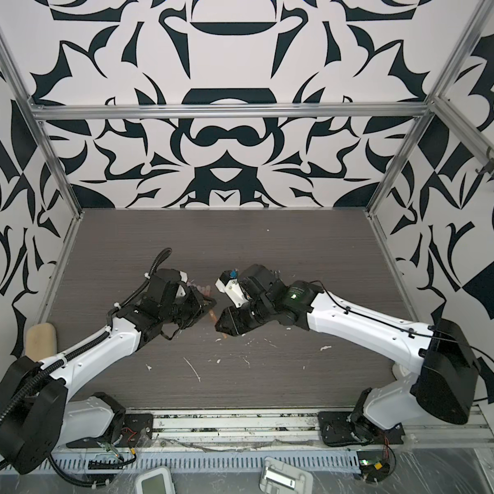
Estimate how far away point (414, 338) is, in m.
0.46
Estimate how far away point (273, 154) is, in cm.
109.8
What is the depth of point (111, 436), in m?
0.66
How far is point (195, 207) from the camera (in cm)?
125.1
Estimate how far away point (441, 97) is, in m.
0.90
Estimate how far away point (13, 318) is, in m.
0.90
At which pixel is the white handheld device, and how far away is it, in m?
(158, 480), 0.653 m
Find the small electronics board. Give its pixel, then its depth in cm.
(373, 465), 71.2 cm
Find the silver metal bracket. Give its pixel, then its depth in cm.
(277, 476), 68.0 cm
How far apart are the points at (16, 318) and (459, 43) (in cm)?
142.6
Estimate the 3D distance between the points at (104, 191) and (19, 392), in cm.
86.4
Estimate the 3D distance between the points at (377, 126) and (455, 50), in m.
0.26
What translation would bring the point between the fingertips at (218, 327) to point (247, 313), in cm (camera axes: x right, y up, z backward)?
6.0, 5.7, 10.1
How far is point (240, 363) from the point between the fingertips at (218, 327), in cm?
16.4
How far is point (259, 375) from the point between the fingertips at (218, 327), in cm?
19.6
